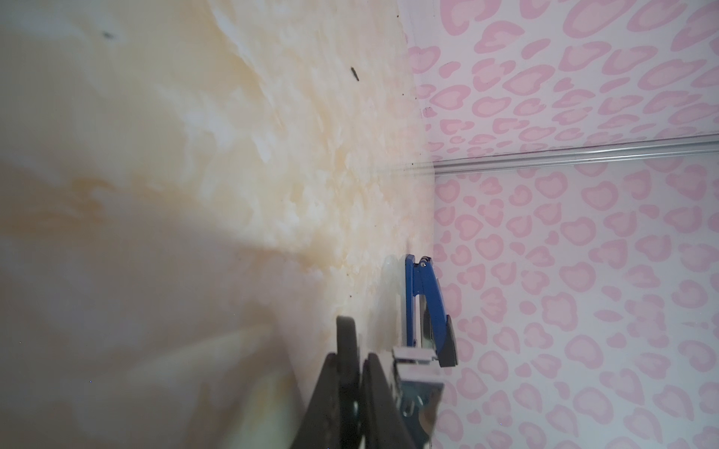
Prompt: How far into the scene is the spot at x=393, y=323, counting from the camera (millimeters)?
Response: That's 284 millimeters.

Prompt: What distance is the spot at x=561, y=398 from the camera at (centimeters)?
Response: That's 61.5 centimeters.

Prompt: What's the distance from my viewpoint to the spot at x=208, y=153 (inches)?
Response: 2.9 inches.

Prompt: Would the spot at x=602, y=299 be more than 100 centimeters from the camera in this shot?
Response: nope

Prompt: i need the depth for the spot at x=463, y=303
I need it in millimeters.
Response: Looks like 731 millimeters.

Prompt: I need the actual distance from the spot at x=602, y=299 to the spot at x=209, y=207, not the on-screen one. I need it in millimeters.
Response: The distance is about 873 millimeters.

